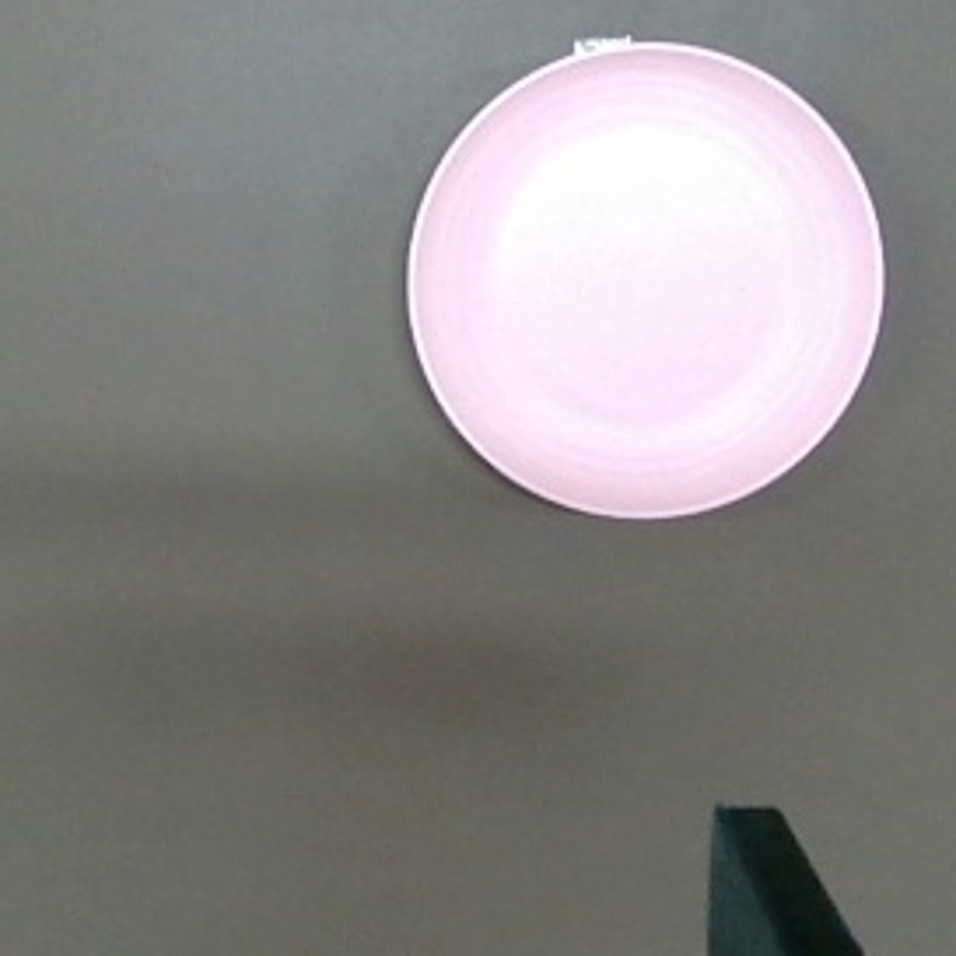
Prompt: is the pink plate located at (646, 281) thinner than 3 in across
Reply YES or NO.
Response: NO

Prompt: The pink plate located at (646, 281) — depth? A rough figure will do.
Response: 58 cm

